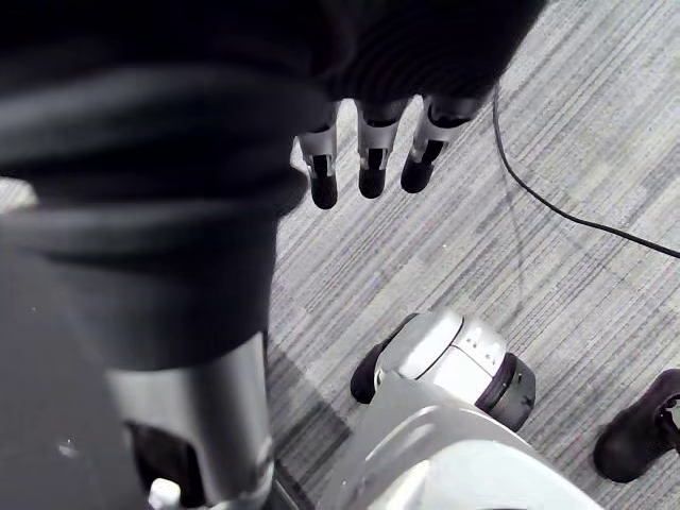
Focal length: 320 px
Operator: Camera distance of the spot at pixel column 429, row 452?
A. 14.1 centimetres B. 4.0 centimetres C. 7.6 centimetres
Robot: A
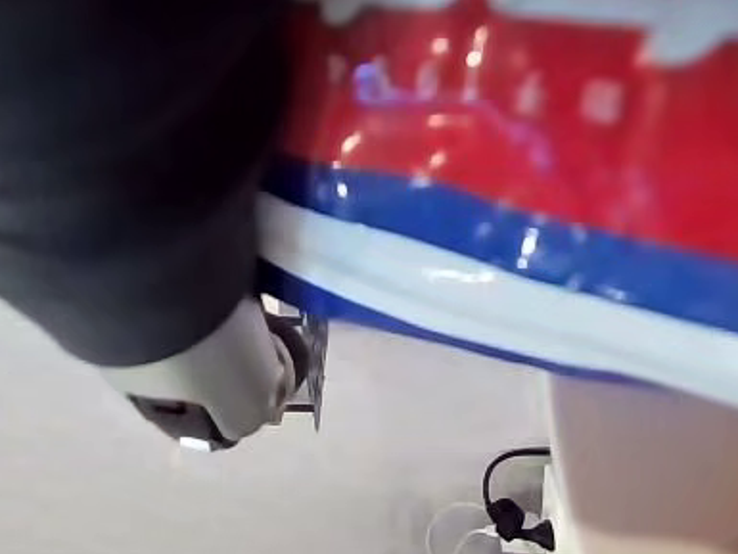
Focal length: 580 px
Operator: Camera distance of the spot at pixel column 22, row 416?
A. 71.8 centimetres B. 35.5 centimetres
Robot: A
